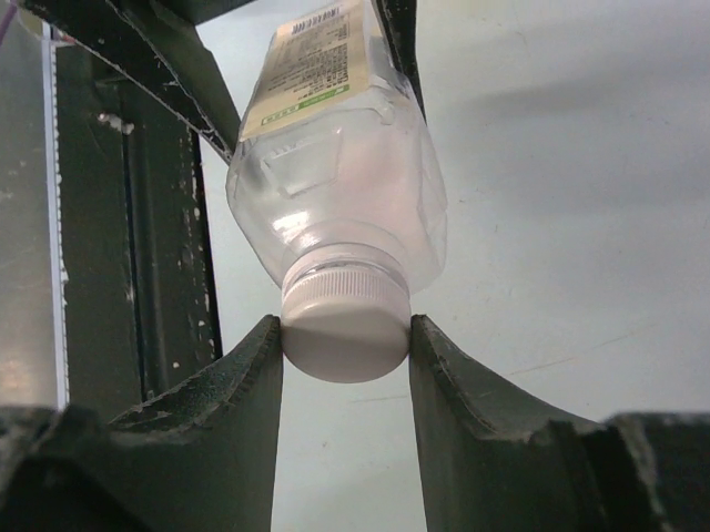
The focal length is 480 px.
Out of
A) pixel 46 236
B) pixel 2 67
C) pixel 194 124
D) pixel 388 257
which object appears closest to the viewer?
pixel 388 257

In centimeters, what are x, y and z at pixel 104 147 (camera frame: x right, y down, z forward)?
(-22.0, -10.4, 41.4)

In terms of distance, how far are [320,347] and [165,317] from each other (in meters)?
0.29

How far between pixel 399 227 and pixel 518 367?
274 mm

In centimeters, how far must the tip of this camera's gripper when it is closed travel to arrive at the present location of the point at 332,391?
24.8

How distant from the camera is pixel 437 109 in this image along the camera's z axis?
42.9cm

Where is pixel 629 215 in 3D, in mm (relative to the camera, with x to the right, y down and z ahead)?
(236, -44, 412)

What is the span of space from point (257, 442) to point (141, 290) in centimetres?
32.7

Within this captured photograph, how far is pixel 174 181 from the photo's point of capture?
0.41 metres

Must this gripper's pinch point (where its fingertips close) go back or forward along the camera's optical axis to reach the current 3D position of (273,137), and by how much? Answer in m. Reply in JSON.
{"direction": "forward", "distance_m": 0.020}

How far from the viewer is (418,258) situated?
165mm

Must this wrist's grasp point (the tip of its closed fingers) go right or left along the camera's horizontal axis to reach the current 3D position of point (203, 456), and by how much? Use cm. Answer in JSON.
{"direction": "left", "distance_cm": 1.9}

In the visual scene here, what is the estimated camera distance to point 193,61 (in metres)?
0.19

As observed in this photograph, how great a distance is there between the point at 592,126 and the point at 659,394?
0.768 feet

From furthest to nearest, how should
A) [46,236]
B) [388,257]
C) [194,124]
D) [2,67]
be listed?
[2,67] > [46,236] > [194,124] > [388,257]

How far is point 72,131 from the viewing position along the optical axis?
416mm

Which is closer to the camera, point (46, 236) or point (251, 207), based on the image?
point (251, 207)

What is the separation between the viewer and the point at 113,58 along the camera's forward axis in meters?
0.16

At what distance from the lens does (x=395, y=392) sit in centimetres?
38.3

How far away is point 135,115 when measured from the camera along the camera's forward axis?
422 millimetres

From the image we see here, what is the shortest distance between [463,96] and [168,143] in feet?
0.88

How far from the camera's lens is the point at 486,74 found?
43.6 centimetres

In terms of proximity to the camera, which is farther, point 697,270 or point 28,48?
point 28,48

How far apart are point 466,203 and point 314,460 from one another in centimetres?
24.6

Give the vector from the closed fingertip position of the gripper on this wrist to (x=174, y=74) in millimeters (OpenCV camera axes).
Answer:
(-62, -87, 21)

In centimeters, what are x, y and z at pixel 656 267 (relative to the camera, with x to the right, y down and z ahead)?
(25.4, 0.1, 40.3)

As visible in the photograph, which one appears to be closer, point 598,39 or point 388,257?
point 388,257
